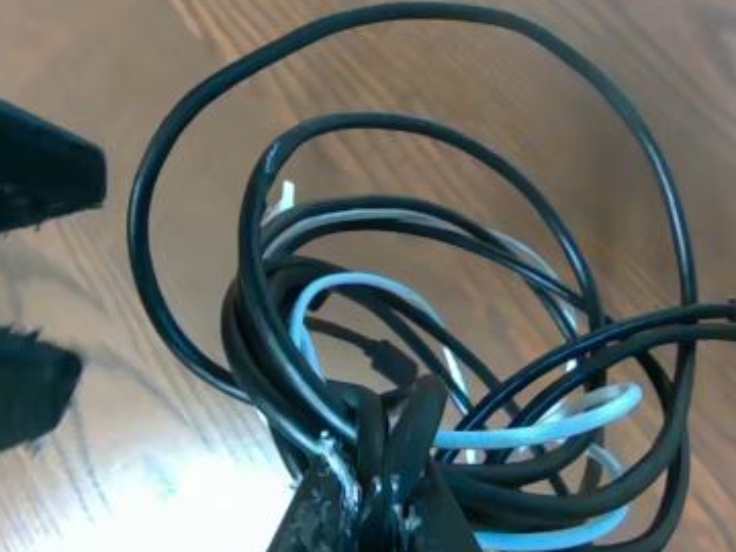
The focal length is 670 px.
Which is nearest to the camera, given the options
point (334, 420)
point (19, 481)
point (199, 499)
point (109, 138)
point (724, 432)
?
point (334, 420)

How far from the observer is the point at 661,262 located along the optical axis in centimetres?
40.1

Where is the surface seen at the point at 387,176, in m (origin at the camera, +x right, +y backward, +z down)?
(0.013, -0.450, -0.067)

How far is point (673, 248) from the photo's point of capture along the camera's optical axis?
396 mm

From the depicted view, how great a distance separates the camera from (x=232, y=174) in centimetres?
47.3

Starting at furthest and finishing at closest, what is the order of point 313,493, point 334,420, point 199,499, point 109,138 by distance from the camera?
1. point 109,138
2. point 199,499
3. point 334,420
4. point 313,493

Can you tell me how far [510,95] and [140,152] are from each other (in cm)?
27.2

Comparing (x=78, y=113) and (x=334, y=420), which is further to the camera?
(x=78, y=113)

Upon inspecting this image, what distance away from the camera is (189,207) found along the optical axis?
1.550 feet

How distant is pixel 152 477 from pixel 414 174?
261mm

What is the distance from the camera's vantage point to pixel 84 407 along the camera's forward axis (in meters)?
0.446

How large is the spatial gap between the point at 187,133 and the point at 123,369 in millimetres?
177

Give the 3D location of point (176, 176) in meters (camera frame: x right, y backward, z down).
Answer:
(-0.140, -0.482, -0.072)

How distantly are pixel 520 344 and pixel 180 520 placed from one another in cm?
23.7

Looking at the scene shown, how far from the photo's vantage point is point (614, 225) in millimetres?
412

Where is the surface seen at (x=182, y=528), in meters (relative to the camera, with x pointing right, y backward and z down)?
(-0.115, -0.410, 0.157)

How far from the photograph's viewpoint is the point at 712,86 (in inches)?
16.73

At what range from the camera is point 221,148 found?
481mm

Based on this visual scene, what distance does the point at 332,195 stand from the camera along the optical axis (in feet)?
1.488

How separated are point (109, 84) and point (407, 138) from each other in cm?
24.6

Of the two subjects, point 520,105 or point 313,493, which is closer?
point 313,493

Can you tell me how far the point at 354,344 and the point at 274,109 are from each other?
187 millimetres

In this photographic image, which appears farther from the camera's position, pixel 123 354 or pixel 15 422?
pixel 123 354
